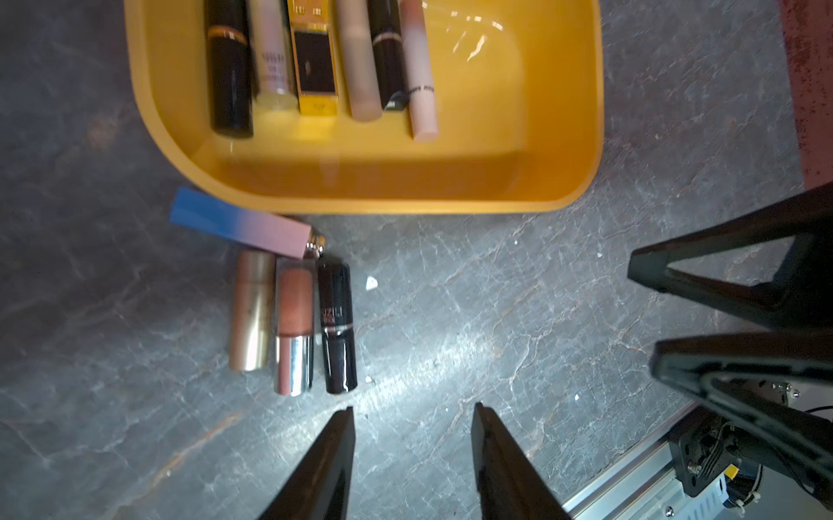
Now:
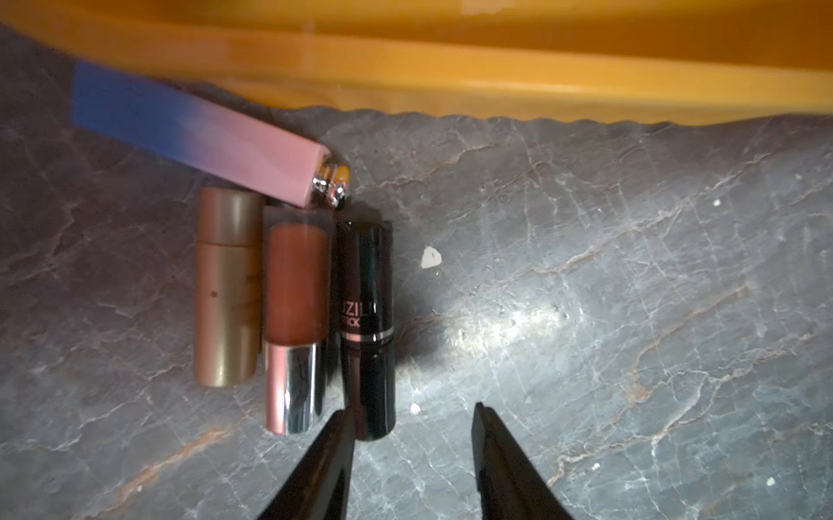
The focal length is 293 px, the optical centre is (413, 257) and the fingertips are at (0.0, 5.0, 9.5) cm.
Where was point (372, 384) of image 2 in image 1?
[343, 357]
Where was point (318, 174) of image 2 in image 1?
[309, 241]
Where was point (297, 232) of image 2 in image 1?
[298, 273]
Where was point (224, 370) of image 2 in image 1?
[252, 359]
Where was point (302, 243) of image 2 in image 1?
[301, 279]
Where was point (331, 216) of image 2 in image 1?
[314, 263]
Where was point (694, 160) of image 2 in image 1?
[500, 222]
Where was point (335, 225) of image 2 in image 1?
[317, 267]
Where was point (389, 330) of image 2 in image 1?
[351, 324]
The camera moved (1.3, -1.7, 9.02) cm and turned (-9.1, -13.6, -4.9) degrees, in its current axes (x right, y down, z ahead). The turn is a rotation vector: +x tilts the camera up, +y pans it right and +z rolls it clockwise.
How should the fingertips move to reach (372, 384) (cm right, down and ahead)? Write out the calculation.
Same point in image 1: (343, 357)
Lens distortion: small
Corrected for the turn = (343, 357) rotated by (9.1, 13.6, 4.9) degrees = (409, 302)
Shift in y = 302 − 384 = -82 px
Pixels from centre = 302 − 257 = 45 px
Depth = (focal length × move down − pixels from centre × move ahead) / shift = (293 × (-1.7) − 45 × 9.02) / (-82) = (-498.1 − 405.9) / (-82) = -904 / (-82) = 11.0 cm
Right of the camera ≈ -1.6 cm
Down from the camera ≈ 4.5 cm
From the fingertips = (right, down, depth) − fingertips = (-1.6, 4.5, 11.0) − (0.0, 5.0, 9.5) = (-1.6, -0.5, 1.5) cm
Is that point where the fingertips would close? no
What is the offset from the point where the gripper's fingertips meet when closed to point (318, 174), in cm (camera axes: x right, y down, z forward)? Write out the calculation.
Same point in image 1: (309, 241)
Lens distortion: small
Corrected for the turn = (309, 241) rotated by (9.1, 13.6, 4.9) degrees = (385, 190)
Shift in x = 385 − 318 = 67 px
Pixels from centre = 385 − 413 = -28 px
Depth = (focal length × move right − pixels from centre × move ahead) / shift = (293 × 1.3 − (-28) × 9.02) / 67 = (380.9 − (-252.56)) / 67 = 633.46 / 67 = 9.5 cm
Right of the camera ≈ -3.1 cm
Down from the camera ≈ -2.5 cm
From the fingertips = (right, down, depth) − fingertips = (-3.1, -2.5, 9.5) − (0.0, 5.0, 9.5) = (-3.1, -7.5, 0.0) cm
Is that point where the fingertips would close? no
